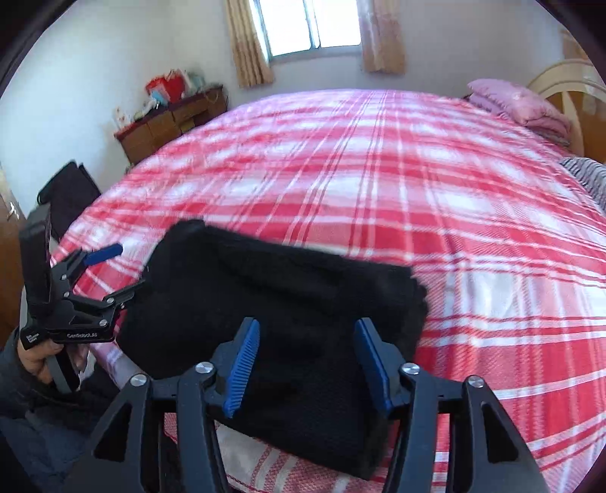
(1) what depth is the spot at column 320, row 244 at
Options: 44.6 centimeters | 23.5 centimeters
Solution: 23.5 centimeters
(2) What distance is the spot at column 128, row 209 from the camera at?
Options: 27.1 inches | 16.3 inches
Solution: 16.3 inches
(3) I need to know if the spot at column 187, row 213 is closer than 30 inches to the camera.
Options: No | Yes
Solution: Yes
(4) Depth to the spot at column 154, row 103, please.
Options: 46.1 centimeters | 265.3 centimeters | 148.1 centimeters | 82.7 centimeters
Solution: 148.1 centimeters
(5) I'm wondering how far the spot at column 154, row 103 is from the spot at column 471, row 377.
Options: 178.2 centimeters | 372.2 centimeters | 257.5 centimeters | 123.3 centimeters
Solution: 257.5 centimeters
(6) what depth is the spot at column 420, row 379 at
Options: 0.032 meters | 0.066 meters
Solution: 0.066 meters
